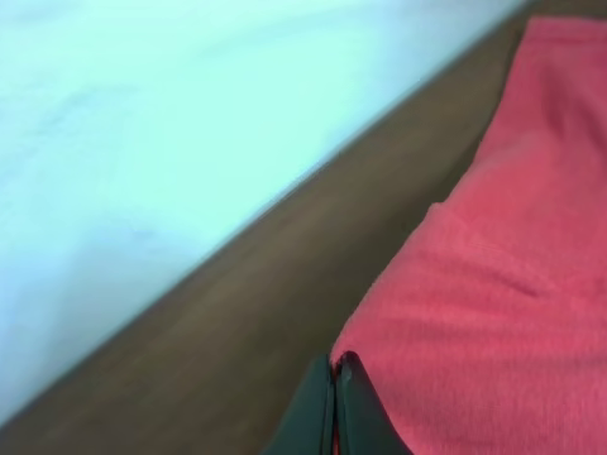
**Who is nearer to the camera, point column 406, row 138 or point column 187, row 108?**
point column 187, row 108

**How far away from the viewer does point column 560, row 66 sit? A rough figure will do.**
~188 mm

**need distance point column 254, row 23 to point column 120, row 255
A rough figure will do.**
~115 mm

